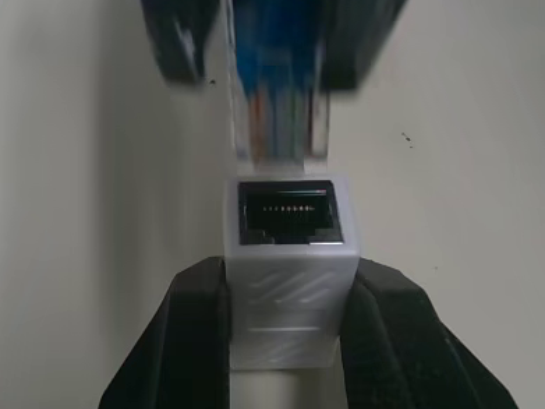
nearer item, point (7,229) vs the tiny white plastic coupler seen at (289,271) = tiny white plastic coupler seen at (289,271)
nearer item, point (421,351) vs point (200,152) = point (421,351)
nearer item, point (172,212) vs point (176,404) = point (176,404)
